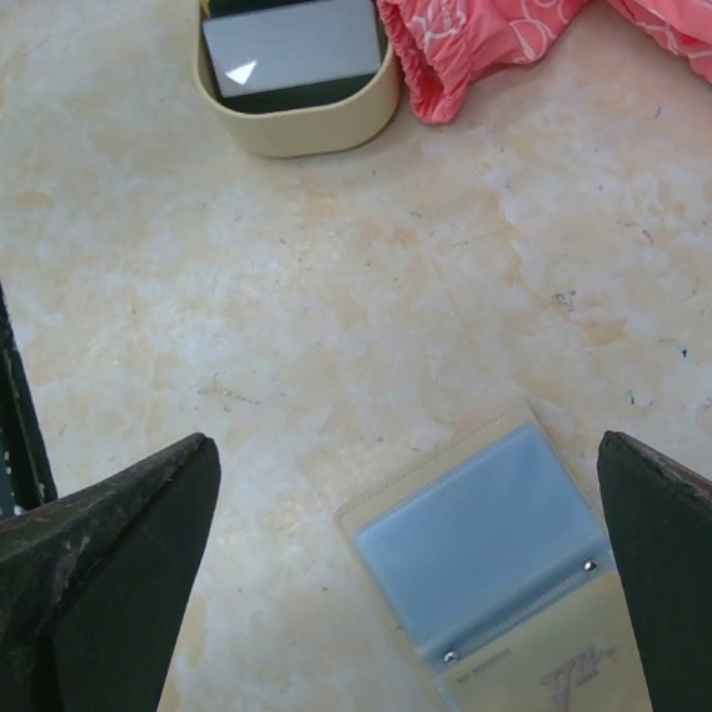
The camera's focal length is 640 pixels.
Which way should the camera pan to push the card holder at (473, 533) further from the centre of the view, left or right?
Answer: left
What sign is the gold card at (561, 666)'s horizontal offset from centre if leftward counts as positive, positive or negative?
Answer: negative
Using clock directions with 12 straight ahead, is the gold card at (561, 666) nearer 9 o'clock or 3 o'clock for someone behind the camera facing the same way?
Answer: 3 o'clock
